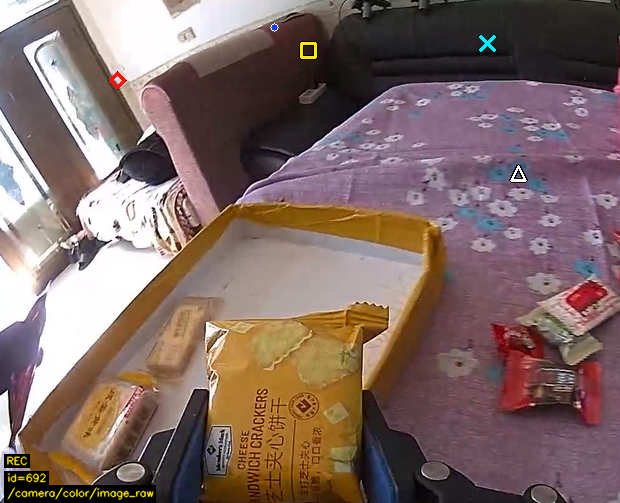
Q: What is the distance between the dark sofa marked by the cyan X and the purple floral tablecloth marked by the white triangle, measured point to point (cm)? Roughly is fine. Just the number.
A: 119
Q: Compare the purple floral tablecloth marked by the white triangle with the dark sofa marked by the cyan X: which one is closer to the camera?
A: purple floral tablecloth
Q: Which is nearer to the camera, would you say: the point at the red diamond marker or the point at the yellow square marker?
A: point at the yellow square marker
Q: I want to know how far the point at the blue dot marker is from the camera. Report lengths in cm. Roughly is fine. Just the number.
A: 152
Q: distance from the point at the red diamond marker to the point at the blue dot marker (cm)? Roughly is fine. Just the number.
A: 212
